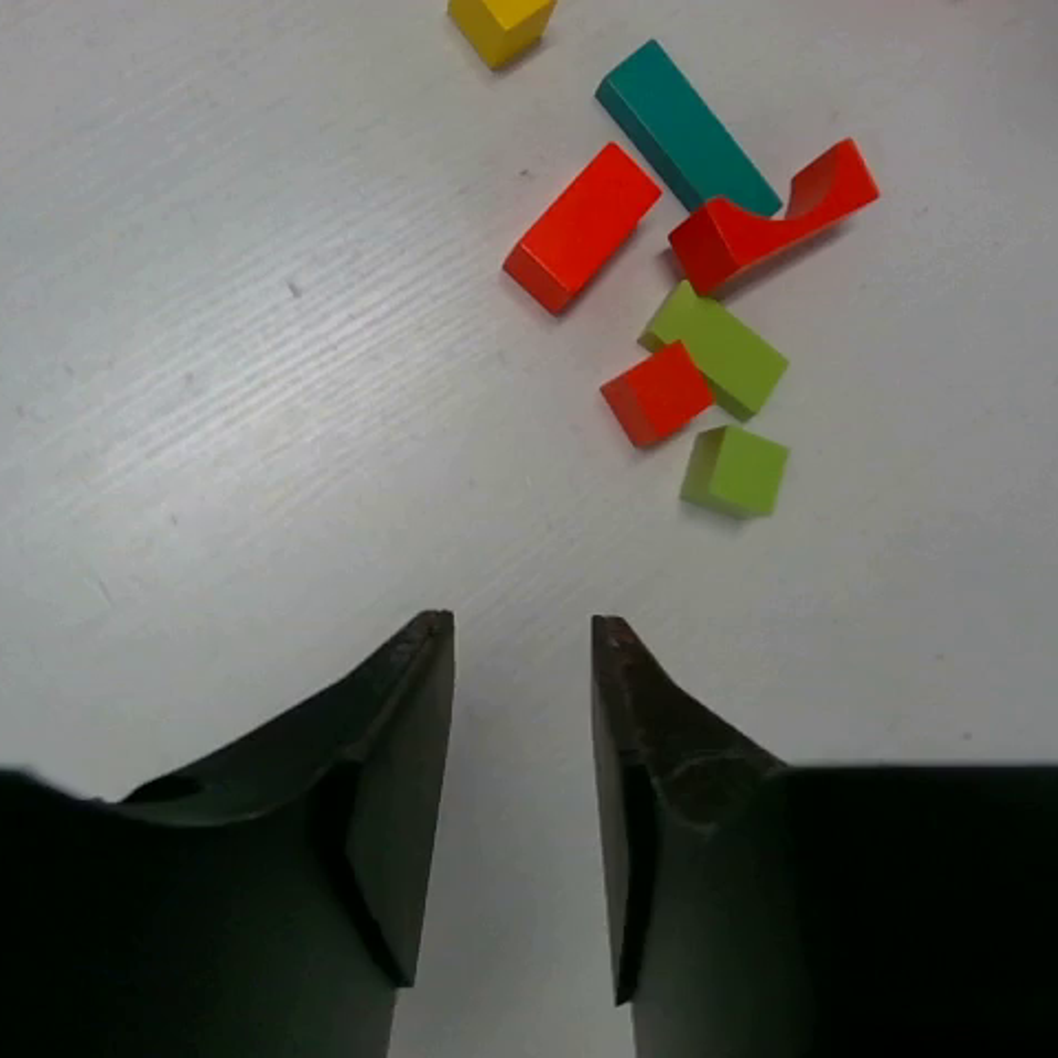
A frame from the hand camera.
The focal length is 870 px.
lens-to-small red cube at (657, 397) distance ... 11 inches
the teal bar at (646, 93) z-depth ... 12 inches
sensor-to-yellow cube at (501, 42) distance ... 11 inches
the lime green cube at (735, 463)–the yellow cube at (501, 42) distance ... 6 inches
